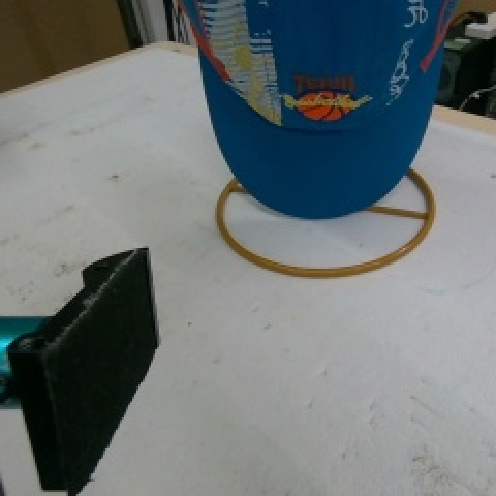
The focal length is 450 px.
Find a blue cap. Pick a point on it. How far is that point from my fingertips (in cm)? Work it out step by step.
Where the fingertips would meet: pixel (324, 282), depth ≈ 11.2 cm
Blue cap: pixel (321, 67), depth ≈ 21.2 cm
Forward = object depth - fingertip depth = 21.2 - 11.2 = 10.0 cm
Right of the fingertips ≈ 0.7 cm
Down from the fingertips ≈ -9.4 cm
Distance = sqrt(forward^2 + right^2 + down^2) = sqrt(10.0^2 + 0.7^2 + (-9.4)^2) = 13.7 cm
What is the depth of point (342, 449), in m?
0.192
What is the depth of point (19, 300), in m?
0.278
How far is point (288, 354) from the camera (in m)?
0.232
